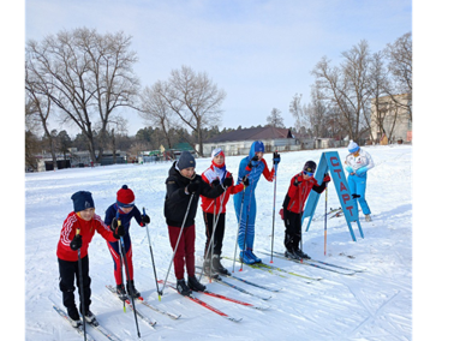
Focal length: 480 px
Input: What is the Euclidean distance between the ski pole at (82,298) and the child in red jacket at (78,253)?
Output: approximately 0.4 metres
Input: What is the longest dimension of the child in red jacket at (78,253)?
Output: approximately 1.3 metres
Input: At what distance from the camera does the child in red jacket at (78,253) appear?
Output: approximately 4.5 metres
